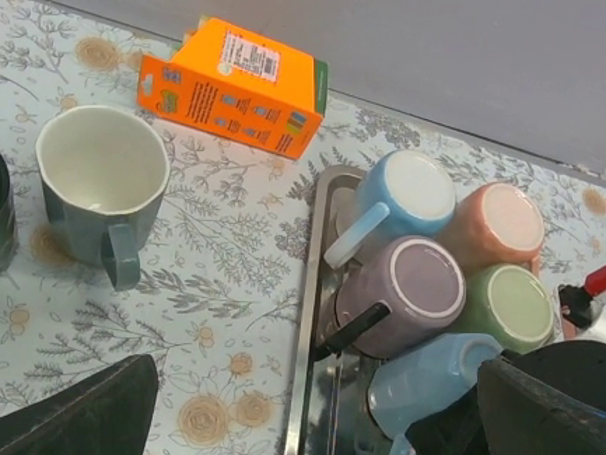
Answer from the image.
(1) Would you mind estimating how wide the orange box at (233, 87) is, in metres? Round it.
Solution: 0.10
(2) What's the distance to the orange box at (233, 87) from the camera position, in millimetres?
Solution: 469
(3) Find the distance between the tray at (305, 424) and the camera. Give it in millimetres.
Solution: 457
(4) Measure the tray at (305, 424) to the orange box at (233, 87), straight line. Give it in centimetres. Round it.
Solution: 29
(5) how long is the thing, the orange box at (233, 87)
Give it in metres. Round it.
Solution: 0.16
